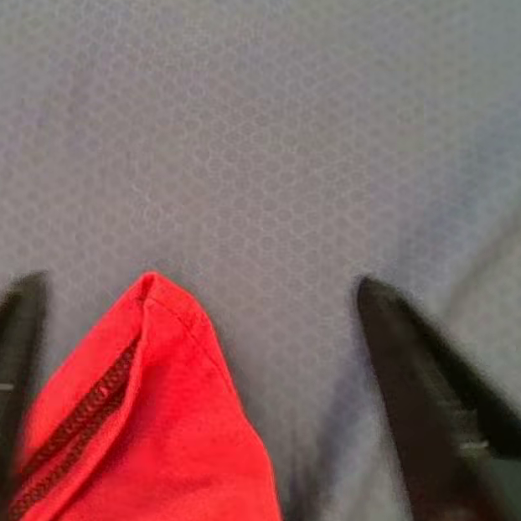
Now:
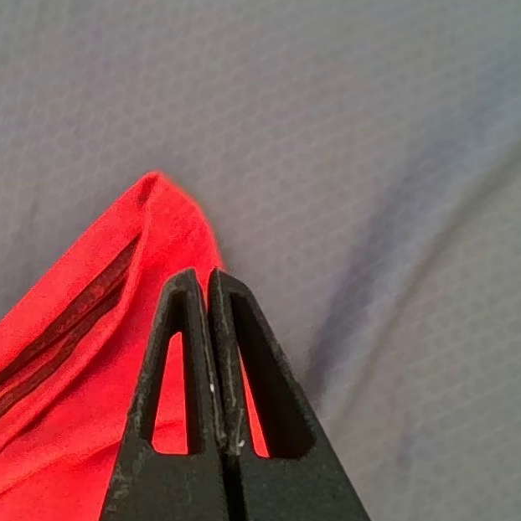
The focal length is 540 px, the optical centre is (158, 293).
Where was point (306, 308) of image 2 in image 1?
[311, 395]
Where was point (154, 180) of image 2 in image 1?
[152, 278]
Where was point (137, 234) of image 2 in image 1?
[138, 333]
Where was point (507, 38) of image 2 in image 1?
[487, 115]
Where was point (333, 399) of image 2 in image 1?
[346, 488]
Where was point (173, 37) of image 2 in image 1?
[164, 141]
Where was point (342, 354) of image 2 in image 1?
[351, 440]
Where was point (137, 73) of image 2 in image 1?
[132, 177]
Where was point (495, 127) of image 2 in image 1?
[485, 201]
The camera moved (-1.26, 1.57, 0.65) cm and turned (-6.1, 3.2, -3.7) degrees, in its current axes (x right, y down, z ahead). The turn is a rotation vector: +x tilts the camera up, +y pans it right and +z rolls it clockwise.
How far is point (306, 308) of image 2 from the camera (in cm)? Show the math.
Same point in image 1: (311, 395)
Lens distortion: small
Without the rotation = (311, 395) rotated by (6.1, -3.2, 3.7) degrees = (272, 344)
Shift in y = 344 - 308 = 36 px
Pixels from centre = 344 - 293 = 51 px
Depth = (focal length * move down - pixels from centre * move ahead) / shift = (540 * 1.57 - 51 * 0.65) / 36 = (847.8 - 33.15) / 36 = 814.65 / 36 = 22.6 cm
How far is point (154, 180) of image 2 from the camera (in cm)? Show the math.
Same point in image 1: (152, 278)
Lens distortion: small
Without the rotation = (152, 278) rotated by (6.1, -3.2, 3.7) degrees = (124, 219)
Shift in y = 219 - 180 = 39 px
Pixels from centre = 219 - 293 = -74 px
Depth = (focal length * move down - pixels from centre * move ahead) / shift = (540 * 1.57 - (-74) * 0.65) / 39 = (847.8 - (-48.1)) / 39 = 895.9 / 39 = 23.0 cm
